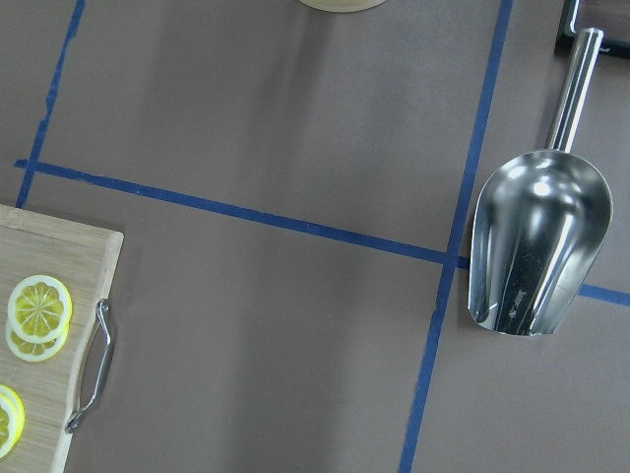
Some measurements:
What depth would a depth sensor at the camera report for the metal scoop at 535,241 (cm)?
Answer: 35.1 centimetres
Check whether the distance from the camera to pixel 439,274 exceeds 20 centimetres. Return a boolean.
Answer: true
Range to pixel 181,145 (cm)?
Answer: 42.3 centimetres
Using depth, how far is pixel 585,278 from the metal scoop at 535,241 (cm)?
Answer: 6.4 centimetres
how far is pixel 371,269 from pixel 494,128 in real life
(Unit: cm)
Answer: 16.2 centimetres
